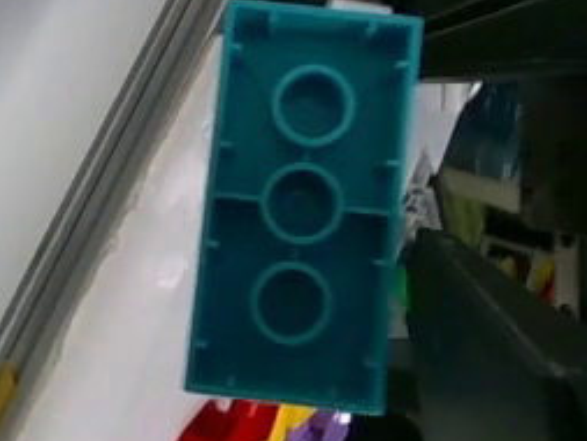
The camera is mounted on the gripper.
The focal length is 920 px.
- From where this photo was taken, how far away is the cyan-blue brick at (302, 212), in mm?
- Roughly 151 mm from the viewpoint.
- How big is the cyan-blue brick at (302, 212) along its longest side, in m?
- 0.065 m or so.
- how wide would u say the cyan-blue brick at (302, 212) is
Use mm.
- Maybe 32 mm.
